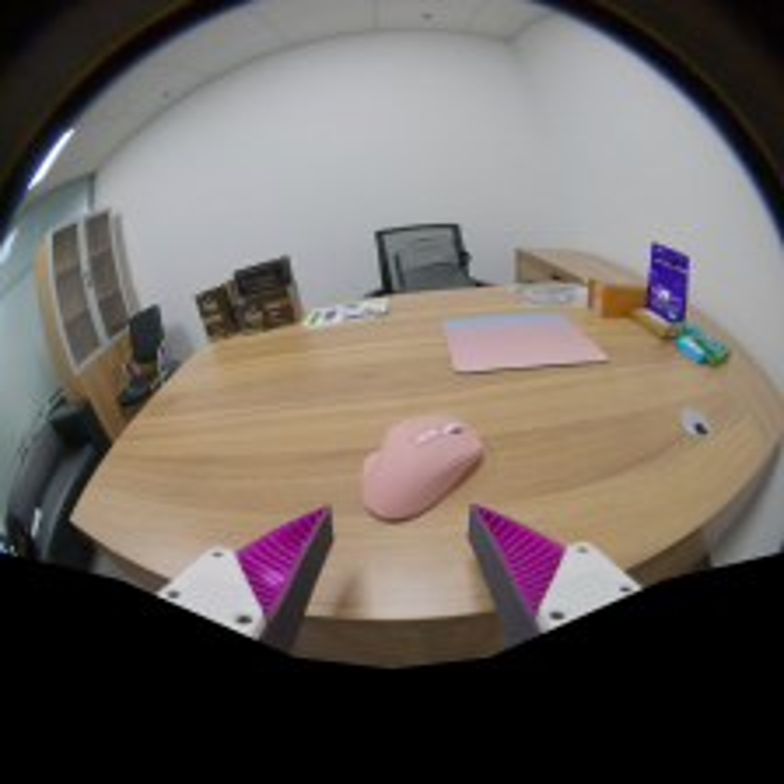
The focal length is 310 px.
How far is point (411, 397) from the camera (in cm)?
38.9
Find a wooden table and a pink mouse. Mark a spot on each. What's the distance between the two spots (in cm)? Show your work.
Wooden table: pixel (246, 421), depth ≈ 39.1 cm
Pink mouse: pixel (421, 467), depth ≈ 24.4 cm
Difference across the image ≈ 22.7 cm
Depth difference = 39.1 - 24.4 = 14.7 cm
Straight-line distance = sqrt(difference across the image^2 + depth difference^2) = sqrt(22.7^2 + 14.7^2) = 27.0 cm
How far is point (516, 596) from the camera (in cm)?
7.5
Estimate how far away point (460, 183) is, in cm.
147.9
